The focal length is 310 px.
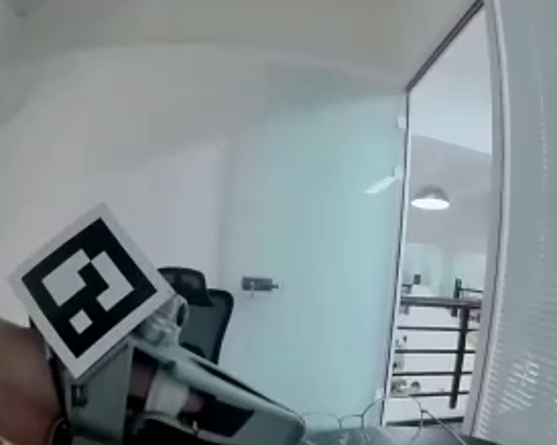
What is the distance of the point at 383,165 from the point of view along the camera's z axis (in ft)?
5.630

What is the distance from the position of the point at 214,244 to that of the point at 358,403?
4.277ft

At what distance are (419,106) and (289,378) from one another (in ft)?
5.998

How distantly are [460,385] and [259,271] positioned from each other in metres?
1.793

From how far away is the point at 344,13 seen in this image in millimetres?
1806

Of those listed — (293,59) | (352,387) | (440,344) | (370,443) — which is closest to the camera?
(370,443)

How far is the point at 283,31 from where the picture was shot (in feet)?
5.997

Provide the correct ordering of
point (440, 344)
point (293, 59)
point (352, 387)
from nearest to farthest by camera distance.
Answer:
point (352, 387), point (293, 59), point (440, 344)

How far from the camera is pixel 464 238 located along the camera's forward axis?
80.46 inches

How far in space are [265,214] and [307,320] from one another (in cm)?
64.5

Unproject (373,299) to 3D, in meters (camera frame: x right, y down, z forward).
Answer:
(0.539, 0.435, 1.671)

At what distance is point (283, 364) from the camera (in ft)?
5.535

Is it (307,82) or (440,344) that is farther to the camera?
(440,344)

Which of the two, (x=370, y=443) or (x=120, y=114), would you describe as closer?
(x=370, y=443)

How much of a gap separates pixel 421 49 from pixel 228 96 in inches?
46.81

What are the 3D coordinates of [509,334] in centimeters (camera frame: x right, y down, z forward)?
(70.8, 31.9, 73.3)

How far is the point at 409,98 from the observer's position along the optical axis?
5.647 ft

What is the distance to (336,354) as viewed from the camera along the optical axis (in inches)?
65.59

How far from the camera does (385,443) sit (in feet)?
1.586

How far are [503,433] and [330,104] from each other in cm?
178.0

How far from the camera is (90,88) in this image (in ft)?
6.275

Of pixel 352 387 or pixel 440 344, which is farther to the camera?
pixel 440 344

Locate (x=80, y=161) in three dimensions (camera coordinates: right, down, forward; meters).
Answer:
(-1.230, -0.417, 1.873)
